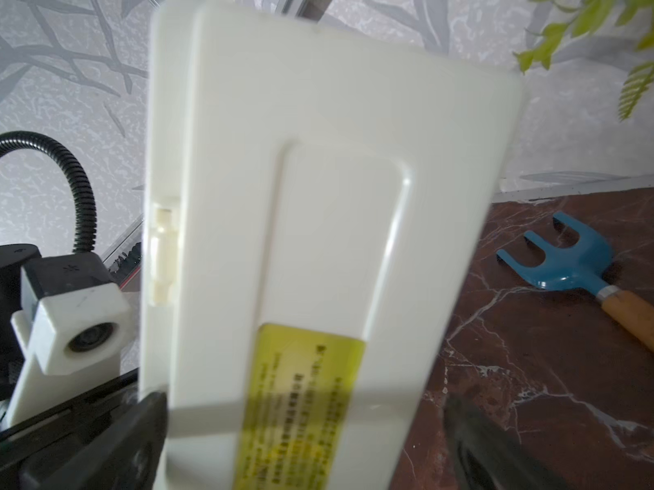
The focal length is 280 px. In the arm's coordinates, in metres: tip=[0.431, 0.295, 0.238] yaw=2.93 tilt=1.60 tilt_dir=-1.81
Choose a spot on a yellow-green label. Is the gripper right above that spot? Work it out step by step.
Yellow-green label: pixel (306, 363)
Going straight down, the gripper lands at: (303, 403)
Gap right in the image: about 0.018 m
Gap up in the image: about -0.006 m, ignoring height (the point only appears above the landing spot because of the viewpoint)
Image right, in the arm's axes = (cos(yaw), sin(yaw)) = (cos(2.93), sin(2.93)) = (-0.978, 0.210)
Image up, in the arm's axes = (-sin(yaw), cos(yaw)) = (-0.210, -0.978)
Move = gap right * image right + gap up * image up = 0.018 * (-0.978, 0.210) + (-0.006) * (-0.210, -0.978) = (-0.016, 0.010) m
New position = tip + move = (0.431, 0.295) + (-0.016, 0.010) = (0.415, 0.305) m
Length of the move = sqrt((-0.016)^2 + 0.010^2) = 0.019 m
Lined up (within 0.02 m)? 0.019 < 0.02, so yes
